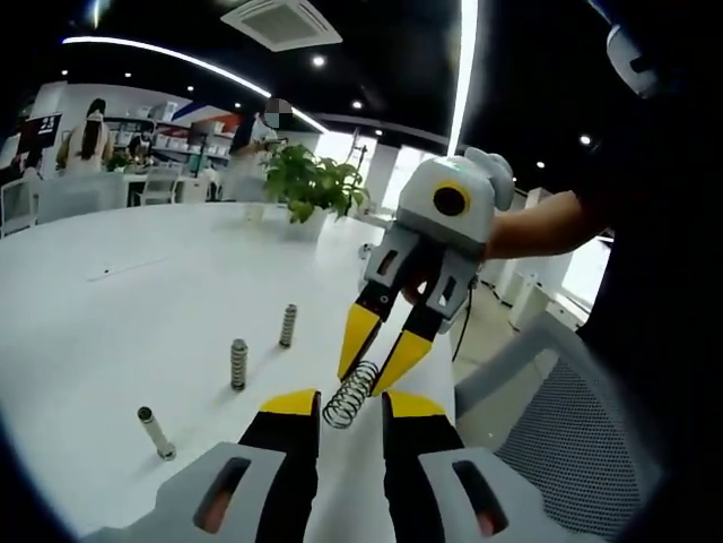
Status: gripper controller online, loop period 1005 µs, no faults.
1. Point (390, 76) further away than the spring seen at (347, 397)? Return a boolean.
True
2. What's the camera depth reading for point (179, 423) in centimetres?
13.1 cm.
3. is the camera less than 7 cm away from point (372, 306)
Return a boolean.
False
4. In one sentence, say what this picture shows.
Two grippers with yellow tips meet at a coiled metal spring above a white table in a bright, busy room.
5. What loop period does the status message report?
The reported loop period is 1005 µs.
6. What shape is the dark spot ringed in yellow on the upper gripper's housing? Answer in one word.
Round
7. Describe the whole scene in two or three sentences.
A wide-angle view shows a white table with small metal parts and a potted plant on it, while two yellow-tipped grippers come together around a coiled spring. A person's arm reaches in from the right to hold one gripper, and a mesh-backed chair stands nearby. In the background, people are gathered near shelves under a dark ceiling with bright strip lights.
